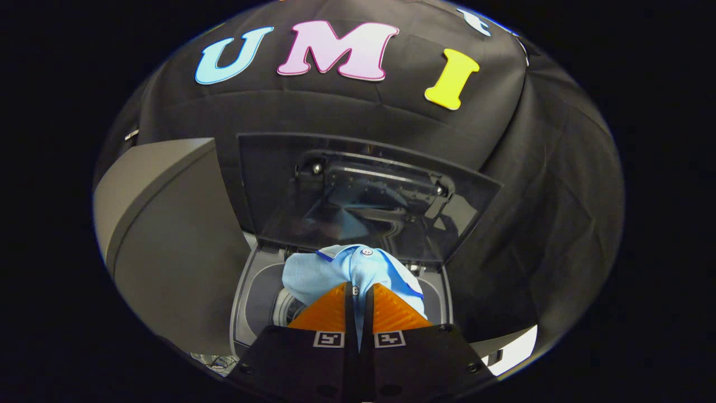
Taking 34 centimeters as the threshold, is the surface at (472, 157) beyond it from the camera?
Yes.

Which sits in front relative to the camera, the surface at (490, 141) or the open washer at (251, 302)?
The open washer at (251, 302).

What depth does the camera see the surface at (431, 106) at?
Approximately 50.3 centimeters.

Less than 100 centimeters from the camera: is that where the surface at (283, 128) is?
Yes.

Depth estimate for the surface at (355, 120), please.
Approximately 54.5 centimeters.

